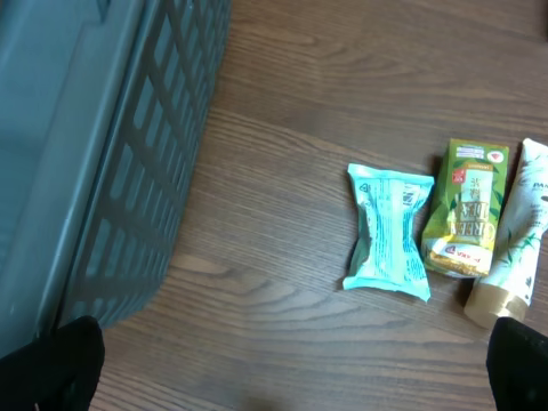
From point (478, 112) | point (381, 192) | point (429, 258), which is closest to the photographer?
point (429, 258)

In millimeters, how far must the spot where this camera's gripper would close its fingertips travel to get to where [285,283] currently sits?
279

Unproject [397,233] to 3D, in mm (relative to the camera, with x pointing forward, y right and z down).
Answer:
(352, 119, 27)

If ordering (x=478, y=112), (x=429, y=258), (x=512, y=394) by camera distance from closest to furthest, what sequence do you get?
(x=512, y=394) → (x=429, y=258) → (x=478, y=112)

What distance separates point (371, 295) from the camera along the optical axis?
1.208 feet

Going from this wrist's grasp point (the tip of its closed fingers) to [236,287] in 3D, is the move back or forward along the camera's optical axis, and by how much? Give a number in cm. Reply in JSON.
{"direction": "forward", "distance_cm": 27.5}

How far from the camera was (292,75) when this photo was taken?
1.404ft

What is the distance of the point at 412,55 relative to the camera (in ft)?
1.43

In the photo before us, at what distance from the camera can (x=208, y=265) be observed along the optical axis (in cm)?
37.5

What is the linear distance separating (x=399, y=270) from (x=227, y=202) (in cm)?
18.3

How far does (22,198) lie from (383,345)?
377 mm

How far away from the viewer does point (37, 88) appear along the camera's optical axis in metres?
0.39

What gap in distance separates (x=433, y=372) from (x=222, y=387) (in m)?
0.20

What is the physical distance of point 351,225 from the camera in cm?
38.5

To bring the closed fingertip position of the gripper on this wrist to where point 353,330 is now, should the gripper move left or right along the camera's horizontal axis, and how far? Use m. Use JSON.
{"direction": "right", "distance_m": 0.075}

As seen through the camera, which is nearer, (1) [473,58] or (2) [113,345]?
(2) [113,345]

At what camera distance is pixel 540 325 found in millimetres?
361

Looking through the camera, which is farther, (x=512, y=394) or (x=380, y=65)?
(x=380, y=65)

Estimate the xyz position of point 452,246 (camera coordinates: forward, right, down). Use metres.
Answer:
(0.333, 0.164, 0.037)

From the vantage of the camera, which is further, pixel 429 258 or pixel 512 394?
pixel 429 258

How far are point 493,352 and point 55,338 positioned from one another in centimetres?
10.2

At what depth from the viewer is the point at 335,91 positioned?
42.3cm

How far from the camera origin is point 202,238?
0.38 meters

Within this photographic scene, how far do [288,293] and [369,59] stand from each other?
28.6 cm

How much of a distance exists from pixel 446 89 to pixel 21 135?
0.46 metres

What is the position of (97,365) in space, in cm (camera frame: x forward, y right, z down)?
(9.4, -4.4, 4.0)

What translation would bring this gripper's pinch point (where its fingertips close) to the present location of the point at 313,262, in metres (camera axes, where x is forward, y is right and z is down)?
(0.281, 0.037, 0.023)
